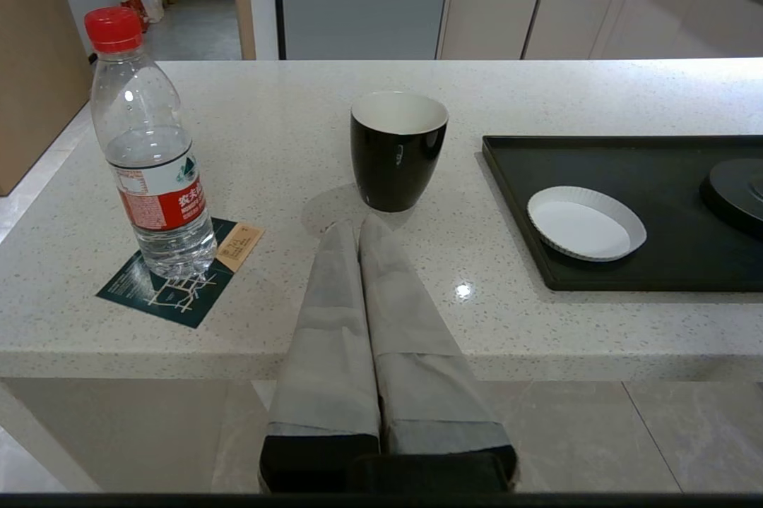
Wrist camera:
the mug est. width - 8.2 cm
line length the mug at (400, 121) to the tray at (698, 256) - 30.6 cm
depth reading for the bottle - 31.1 cm
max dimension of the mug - 12.3 cm
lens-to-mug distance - 47.9 cm
